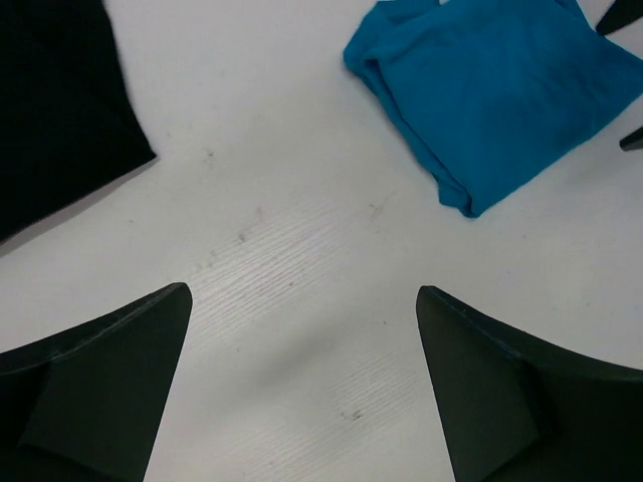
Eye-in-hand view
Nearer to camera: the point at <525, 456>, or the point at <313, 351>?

point at <525, 456>

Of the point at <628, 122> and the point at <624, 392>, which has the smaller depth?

point at <624, 392>

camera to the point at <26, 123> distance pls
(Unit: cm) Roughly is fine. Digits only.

32

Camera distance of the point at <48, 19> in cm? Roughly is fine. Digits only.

34

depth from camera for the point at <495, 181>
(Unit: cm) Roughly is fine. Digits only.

35

